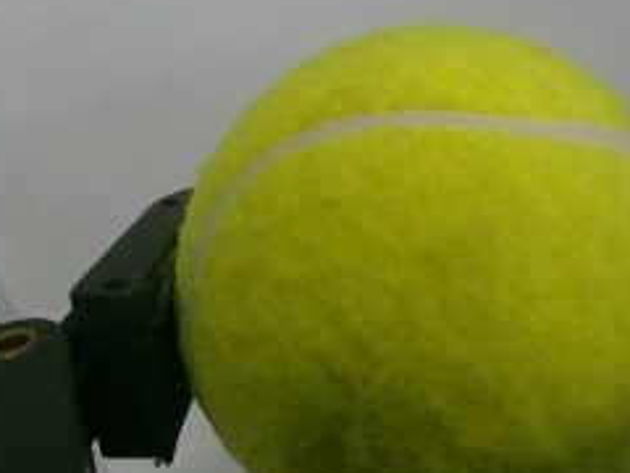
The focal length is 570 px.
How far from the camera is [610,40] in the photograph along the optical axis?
33.8 centimetres

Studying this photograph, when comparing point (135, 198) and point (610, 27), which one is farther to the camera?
point (610, 27)

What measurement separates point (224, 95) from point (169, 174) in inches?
1.91

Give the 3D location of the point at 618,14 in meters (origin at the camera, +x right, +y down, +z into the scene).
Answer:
(0.195, -0.143, 0.348)

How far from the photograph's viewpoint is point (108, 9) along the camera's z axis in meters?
0.278

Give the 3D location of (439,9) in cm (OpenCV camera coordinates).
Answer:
(7.2, -13.1, 31.9)

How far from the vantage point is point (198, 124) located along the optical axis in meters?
0.265

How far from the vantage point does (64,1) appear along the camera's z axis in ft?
0.902

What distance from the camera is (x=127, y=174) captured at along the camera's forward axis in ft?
0.823

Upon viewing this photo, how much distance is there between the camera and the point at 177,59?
0.903 ft

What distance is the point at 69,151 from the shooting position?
250mm

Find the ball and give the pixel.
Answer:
(439, 282)

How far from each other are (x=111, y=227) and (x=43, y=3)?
0.119m

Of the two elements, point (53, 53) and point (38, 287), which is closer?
point (38, 287)

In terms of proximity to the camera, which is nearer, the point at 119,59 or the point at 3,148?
the point at 3,148

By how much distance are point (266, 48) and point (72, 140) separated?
0.103 meters

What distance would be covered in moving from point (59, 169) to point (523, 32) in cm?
26.1

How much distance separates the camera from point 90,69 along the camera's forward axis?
0.265m
